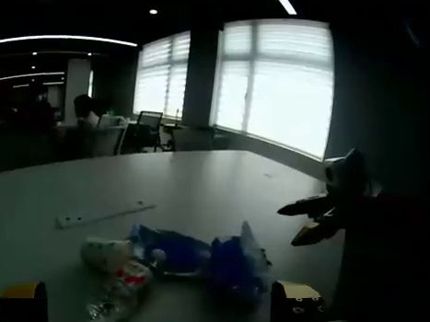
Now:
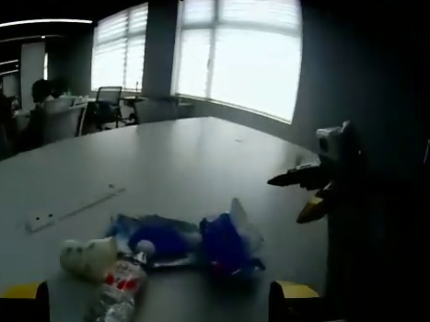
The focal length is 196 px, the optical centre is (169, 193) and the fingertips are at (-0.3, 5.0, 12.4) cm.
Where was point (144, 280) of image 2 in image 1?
[150, 279]
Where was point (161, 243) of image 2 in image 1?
[173, 254]
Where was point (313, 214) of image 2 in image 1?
[309, 238]
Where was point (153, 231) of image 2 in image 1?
[168, 243]
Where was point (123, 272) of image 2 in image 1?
[134, 270]
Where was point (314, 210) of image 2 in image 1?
[309, 234]
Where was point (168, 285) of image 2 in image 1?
[174, 292]
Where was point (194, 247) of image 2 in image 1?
[203, 263]
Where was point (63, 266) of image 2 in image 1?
[82, 257]
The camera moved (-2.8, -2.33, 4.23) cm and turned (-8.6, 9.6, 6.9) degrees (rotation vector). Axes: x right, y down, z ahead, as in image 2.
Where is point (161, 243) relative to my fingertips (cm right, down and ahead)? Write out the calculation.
Match in image 1: (173, 254)
Lens distortion: too large to triangulate
Depth by eye ~ 35.9 cm
Right of the camera ~ -1.6 cm
Down from the camera ~ 9.4 cm
From the fingertips = (right, down, depth) - fingertips = (-1.6, 9.4, 35.9) - (-0.3, 5.0, 12.4) = (-1.3, 4.4, 23.5) cm
Is that point where the fingertips would close? no
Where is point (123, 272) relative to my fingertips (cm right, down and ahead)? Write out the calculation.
Match in image 1: (134, 270)
Lens distortion: small
Without the rotation = (134, 270) rotated by (8.6, -9.6, -6.9) degrees = (109, 246)
Parallax in y = 246 - 272 = -26 px
Pixels from centre = 246 - 193 = 53 px
Depth = (focal length * move down - pixels from centre * move ahead) / parallax = (196 * (-2.33) - 53 * 4.23) / (-26) = (-456.68 - 224.19) / (-26) = -680.87 / (-26) = 26.2 cm
Right of the camera ~ -6.7 cm
Down from the camera ~ 11.6 cm
From the fingertips = (right, down, depth) - fingertips = (-6.7, 11.6, 26.2) - (-0.3, 5.0, 12.4) = (-6.4, 6.6, 13.8) cm
Is that point where the fingertips would close? no
